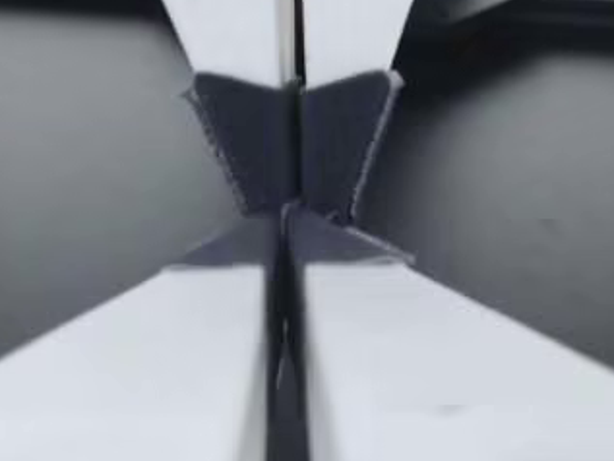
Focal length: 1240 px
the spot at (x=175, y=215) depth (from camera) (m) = 0.473
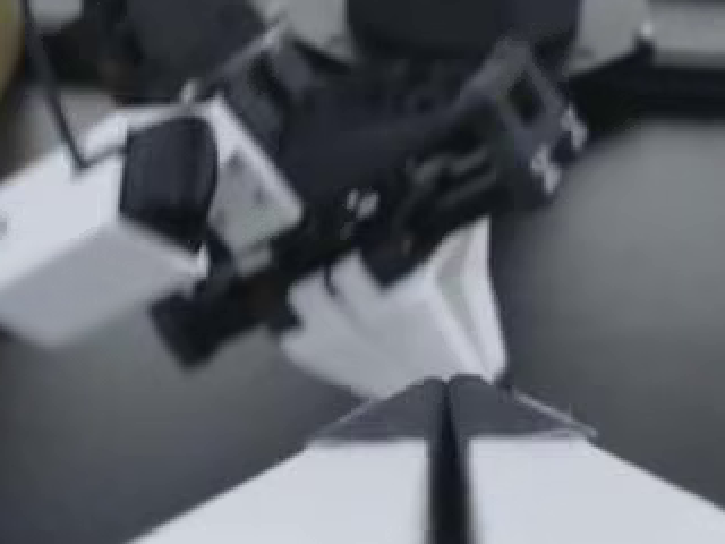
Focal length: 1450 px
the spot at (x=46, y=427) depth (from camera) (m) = 0.515
